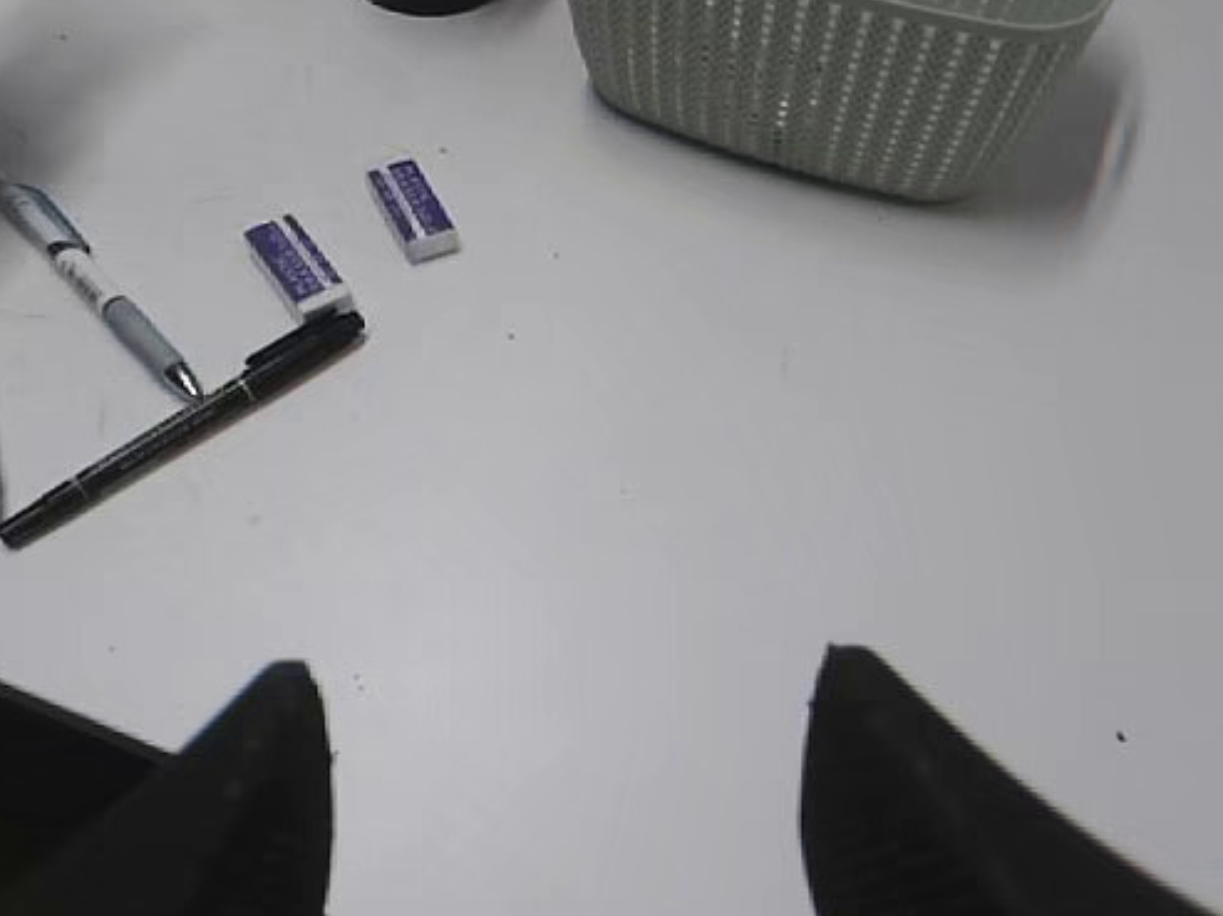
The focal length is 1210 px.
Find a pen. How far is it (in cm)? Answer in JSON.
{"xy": [31, 212], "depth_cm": 45.6}
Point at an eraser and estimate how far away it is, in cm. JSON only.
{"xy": [408, 199], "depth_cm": 46.2}
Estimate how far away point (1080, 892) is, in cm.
7.8
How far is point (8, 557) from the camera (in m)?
0.38
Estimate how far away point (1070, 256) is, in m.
0.47
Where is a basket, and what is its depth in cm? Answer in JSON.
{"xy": [881, 68], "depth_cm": 42.8}
